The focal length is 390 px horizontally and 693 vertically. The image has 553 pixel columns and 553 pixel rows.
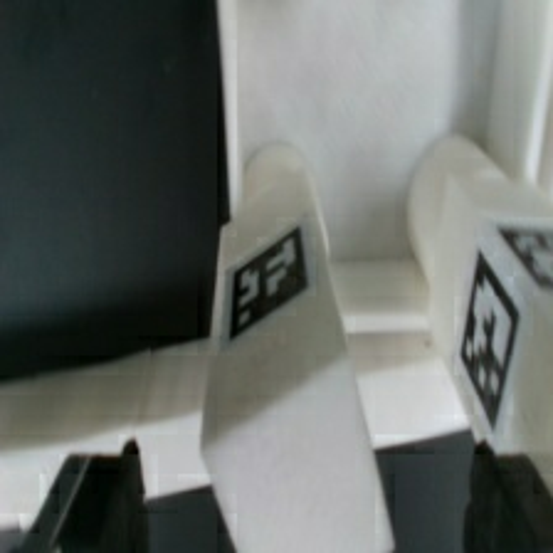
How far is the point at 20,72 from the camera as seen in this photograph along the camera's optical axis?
0.141 m

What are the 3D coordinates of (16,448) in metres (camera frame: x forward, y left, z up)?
(0.147, 0.099, -0.037)

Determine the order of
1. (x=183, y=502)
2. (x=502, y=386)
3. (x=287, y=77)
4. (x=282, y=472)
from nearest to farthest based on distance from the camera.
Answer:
1. (x=282, y=472)
2. (x=502, y=386)
3. (x=287, y=77)
4. (x=183, y=502)

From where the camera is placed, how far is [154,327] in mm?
168

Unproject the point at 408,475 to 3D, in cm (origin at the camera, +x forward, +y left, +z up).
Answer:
(19.8, -6.5, -5.8)

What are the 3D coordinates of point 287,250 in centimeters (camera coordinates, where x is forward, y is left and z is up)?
(10.5, -0.2, 0.3)

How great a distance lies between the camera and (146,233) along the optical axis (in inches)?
6.23

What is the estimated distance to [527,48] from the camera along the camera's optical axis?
0.438ft

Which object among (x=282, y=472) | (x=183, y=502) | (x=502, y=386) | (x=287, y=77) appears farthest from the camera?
(x=183, y=502)

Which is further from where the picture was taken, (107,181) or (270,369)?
(107,181)

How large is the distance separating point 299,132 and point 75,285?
3.90 inches

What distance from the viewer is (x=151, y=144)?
150 mm

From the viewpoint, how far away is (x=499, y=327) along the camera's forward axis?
107 mm

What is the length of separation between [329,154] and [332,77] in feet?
0.054

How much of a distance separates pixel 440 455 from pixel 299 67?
0.130 metres

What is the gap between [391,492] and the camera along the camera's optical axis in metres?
0.201

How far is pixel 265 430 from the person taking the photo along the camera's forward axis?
0.245 feet

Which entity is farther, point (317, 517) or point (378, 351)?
point (378, 351)

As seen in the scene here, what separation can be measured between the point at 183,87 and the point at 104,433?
78mm

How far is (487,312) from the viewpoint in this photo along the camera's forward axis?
0.370 feet

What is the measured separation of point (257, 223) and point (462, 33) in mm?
88

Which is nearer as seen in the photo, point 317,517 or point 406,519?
point 317,517

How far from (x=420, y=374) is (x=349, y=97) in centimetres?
6.6
